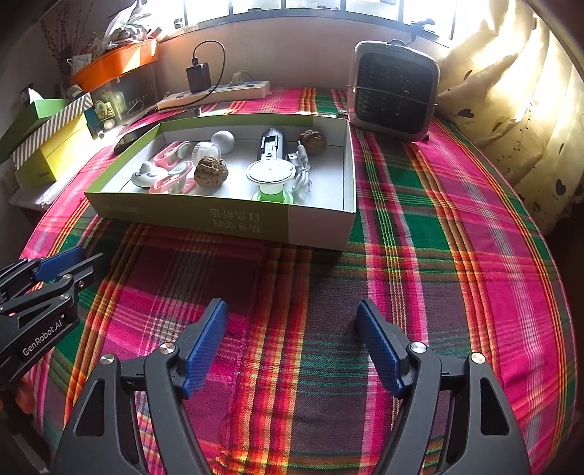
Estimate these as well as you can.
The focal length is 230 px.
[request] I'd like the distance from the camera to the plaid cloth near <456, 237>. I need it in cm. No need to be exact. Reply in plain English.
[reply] Measured from the camera, the plaid cloth near <456, 237> is 15 cm away.
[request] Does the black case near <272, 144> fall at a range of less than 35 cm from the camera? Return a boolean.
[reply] true
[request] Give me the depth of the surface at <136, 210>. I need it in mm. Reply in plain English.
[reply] In this image, the depth of the surface at <136, 210> is roughly 150 mm.
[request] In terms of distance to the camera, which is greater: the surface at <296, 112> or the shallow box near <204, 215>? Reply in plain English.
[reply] Of the two, the surface at <296, 112> and the shallow box near <204, 215>, the farther is the surface at <296, 112>.
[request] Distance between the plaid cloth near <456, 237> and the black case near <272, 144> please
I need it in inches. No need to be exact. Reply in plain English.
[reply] The distance of the plaid cloth near <456, 237> from the black case near <272, 144> is about 7 in.
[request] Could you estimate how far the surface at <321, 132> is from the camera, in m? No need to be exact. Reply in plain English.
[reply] The surface at <321, 132> has a depth from the camera of 0.22 m.
